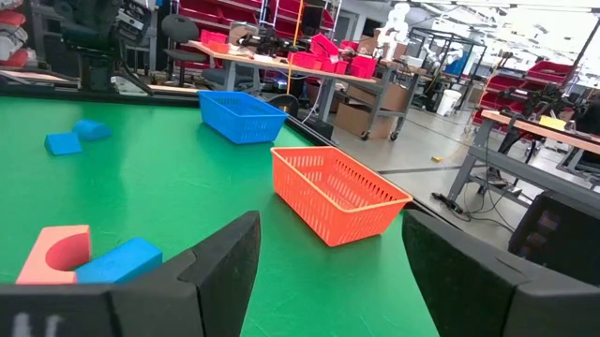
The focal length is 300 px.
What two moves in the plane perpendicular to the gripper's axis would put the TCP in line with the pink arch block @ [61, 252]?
Left by 18.1 cm / down by 7.2 cm

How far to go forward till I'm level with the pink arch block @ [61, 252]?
Roughly 8.0 cm

